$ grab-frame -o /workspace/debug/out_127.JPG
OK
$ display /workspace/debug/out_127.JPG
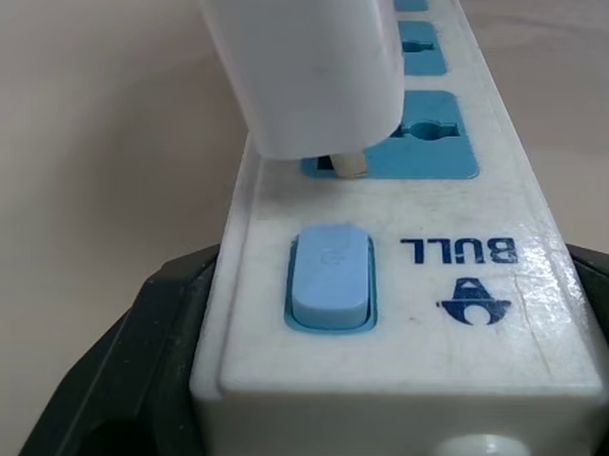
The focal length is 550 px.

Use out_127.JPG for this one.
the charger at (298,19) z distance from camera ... 6.8 centimeters
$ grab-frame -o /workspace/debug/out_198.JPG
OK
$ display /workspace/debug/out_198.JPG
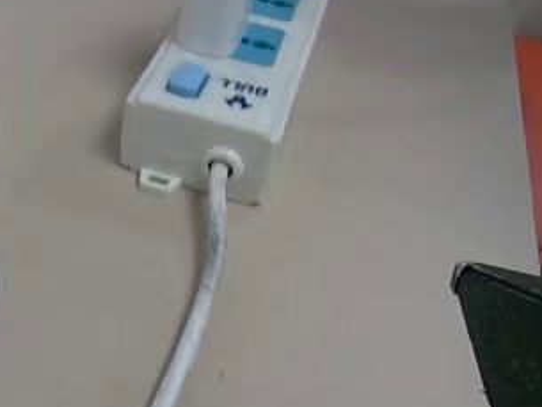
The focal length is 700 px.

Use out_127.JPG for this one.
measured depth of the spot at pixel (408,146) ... 10.8 centimeters
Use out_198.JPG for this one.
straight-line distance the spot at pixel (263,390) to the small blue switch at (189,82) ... 10.7 centimeters
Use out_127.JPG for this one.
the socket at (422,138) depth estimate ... 11.8 centimeters
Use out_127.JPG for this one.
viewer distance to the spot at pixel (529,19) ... 23.6 centimeters
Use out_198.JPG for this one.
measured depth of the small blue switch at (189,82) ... 24.2 centimeters
